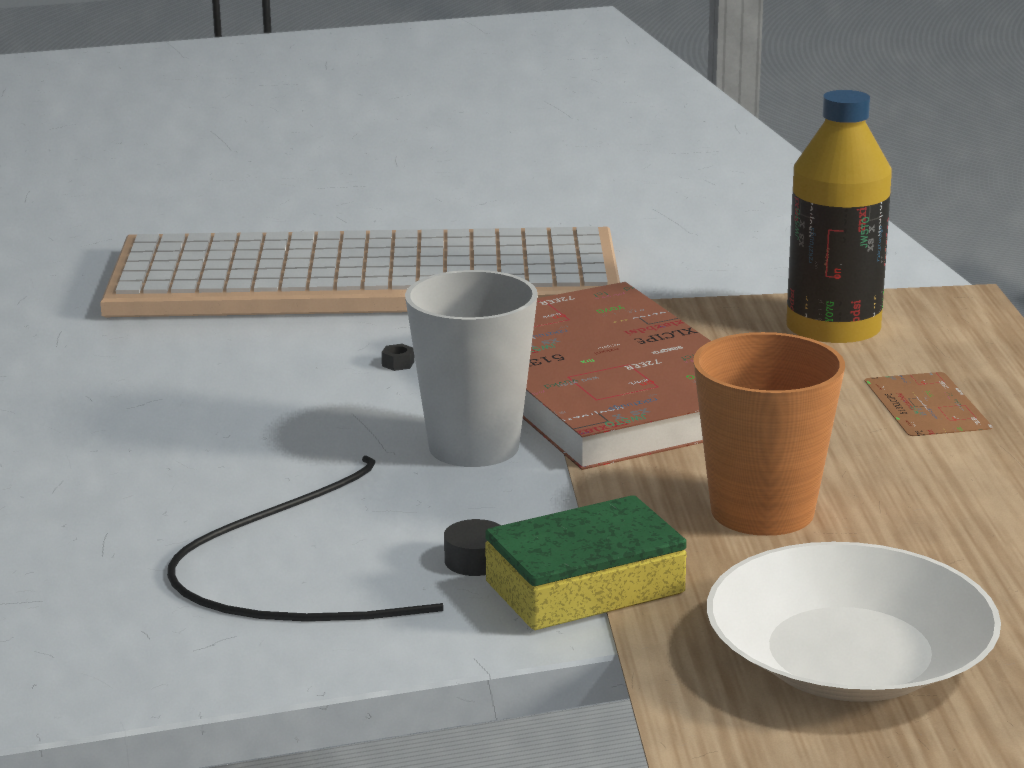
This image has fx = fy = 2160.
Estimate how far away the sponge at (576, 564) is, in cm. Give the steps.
Physical size ≈ 10.5 cm
Edges: (490, 584), (685, 539)
Apparent size = √((685 - 490)² + (584 - 539)²) = 200 px
Distance = focal length × physical size / apparent size = 2160 × 10.5 / 200 = 113.4 cm
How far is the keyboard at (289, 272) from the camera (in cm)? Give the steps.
Physical size ≈ 35.6 cm
Edges: (111, 275), (616, 267)
Apparent size = √((616 - 111)² + (275 - 267)²) = 505 px
Distance = focal length × physical size / apparent size = 2160 × 35.6 / 505 = 152.3 cm
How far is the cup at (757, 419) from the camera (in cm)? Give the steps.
Physical size ≈ 11.4 cm
Edges: (735, 530), (775, 333)
Apparent size = √((775 - 735)² + (530 - 333)²) = 201 px
Distance = focal length × physical size / apparent size = 2160 × 11.4 / 201 = 122.5 cm
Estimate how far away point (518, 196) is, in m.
1.713
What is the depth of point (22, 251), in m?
1.610
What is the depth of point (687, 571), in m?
1.154
